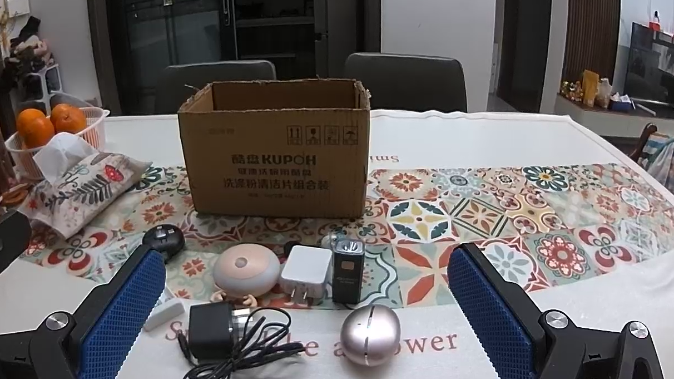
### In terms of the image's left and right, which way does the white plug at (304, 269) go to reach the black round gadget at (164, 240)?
left

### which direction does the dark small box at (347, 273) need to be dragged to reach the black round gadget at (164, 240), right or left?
left

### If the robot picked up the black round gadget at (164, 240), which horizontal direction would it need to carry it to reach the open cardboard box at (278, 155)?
right

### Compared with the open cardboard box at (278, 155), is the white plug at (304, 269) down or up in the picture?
down

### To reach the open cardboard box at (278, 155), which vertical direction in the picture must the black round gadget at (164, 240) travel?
up

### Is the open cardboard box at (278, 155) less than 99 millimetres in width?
no

